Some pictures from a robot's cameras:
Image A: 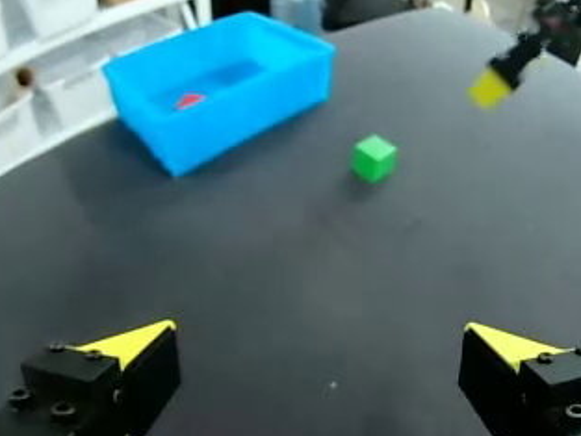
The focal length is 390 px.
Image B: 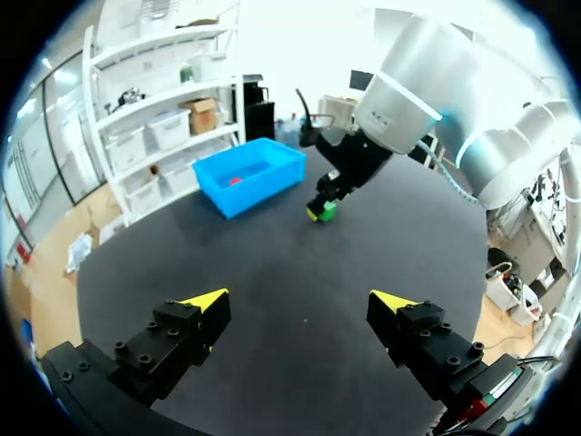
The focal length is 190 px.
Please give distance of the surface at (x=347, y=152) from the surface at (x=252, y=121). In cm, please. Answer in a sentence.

The vector from the surface at (x=347, y=152) to the surface at (x=252, y=121) has a length of 162.4 centimetres.

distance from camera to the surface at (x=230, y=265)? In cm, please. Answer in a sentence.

By my estimate, the surface at (x=230, y=265) is 29.3 centimetres from the camera.

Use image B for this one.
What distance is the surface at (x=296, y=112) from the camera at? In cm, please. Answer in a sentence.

From where the picture was taken, the surface at (x=296, y=112) is about 225.0 centimetres away.

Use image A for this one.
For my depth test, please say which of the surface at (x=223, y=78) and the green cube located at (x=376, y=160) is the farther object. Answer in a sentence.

Given the surface at (x=223, y=78) and the green cube located at (x=376, y=160), the farther one from the lens is the surface at (x=223, y=78).

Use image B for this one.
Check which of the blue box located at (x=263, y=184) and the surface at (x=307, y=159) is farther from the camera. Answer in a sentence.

Between the surface at (x=307, y=159) and the blue box located at (x=263, y=184), the one that lies farther from the camera is the surface at (x=307, y=159).

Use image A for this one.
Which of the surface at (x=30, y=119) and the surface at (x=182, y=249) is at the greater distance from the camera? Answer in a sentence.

Of the surface at (x=30, y=119) and the surface at (x=182, y=249), the one farther from the camera is the surface at (x=30, y=119).

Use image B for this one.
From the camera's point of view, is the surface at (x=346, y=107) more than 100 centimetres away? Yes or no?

Yes

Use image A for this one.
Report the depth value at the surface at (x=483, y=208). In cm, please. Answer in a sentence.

The range from the camera to the surface at (x=483, y=208) is 35.4 centimetres.

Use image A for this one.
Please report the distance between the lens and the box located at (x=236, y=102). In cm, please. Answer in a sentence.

By my estimate, the box located at (x=236, y=102) is 37.2 centimetres from the camera.

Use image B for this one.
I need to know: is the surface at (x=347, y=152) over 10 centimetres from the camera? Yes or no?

Yes

